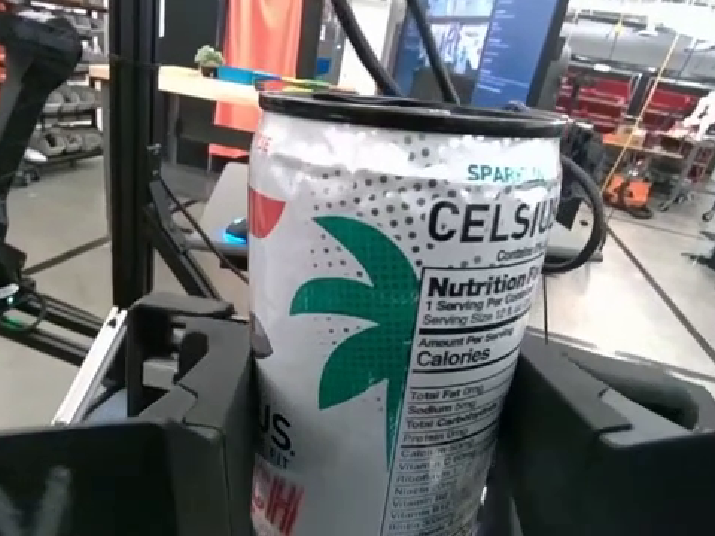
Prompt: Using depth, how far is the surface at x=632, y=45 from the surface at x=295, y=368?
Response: 598.3 cm

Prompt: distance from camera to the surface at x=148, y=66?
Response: Estimated at 42.3 cm.

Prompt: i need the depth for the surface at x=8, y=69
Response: About 54.5 cm.

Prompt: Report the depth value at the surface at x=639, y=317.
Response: The depth is 312.2 cm.

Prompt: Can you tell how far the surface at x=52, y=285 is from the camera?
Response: Its depth is about 222.5 cm.

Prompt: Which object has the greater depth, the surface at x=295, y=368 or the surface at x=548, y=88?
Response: The surface at x=548, y=88, by depth.

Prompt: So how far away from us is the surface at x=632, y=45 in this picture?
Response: About 490.7 cm from the camera.

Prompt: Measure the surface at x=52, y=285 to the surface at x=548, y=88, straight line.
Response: 231.1 cm

